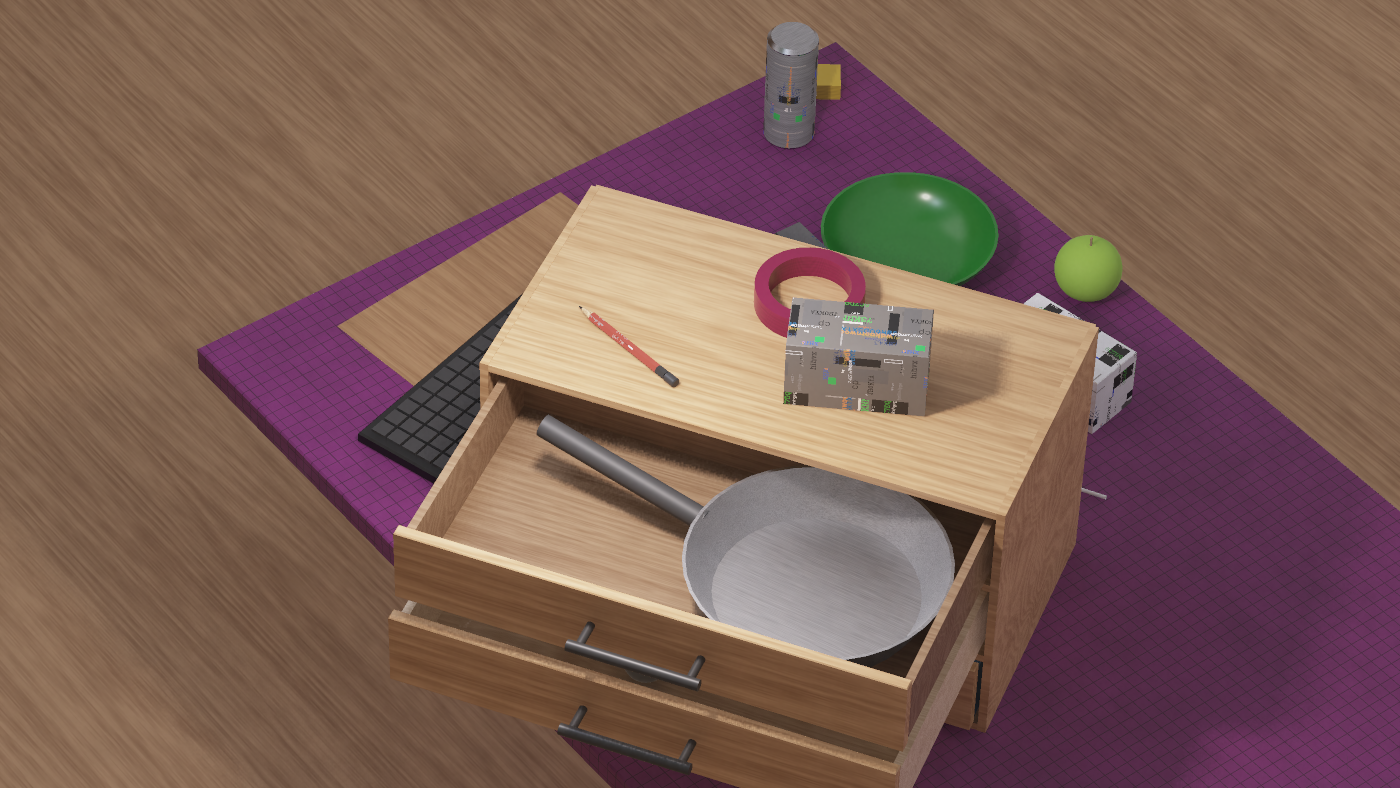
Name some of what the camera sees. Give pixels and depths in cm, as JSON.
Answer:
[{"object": "box", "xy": [858, 356], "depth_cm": 421.1}]

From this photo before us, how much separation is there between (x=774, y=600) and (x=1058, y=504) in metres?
0.336

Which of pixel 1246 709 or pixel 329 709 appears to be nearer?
pixel 1246 709

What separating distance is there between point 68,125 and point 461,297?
128.7cm

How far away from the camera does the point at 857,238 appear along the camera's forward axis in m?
4.832

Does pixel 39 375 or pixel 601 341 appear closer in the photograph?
pixel 601 341

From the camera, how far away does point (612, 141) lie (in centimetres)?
591.0

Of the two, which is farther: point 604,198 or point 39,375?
point 39,375

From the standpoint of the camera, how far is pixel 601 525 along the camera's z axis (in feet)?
14.013

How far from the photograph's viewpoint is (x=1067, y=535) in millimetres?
4483

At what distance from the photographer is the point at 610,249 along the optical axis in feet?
14.453

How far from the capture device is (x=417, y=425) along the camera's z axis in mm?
4612

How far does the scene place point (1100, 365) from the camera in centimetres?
461.7

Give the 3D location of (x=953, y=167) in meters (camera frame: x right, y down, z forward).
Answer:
(0.262, -0.234, 4.928)

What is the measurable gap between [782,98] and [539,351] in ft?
2.244

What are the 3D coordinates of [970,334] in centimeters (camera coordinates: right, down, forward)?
(24.6, -5.4, 433.3)

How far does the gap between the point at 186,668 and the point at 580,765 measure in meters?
0.458

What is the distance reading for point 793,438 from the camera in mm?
4230
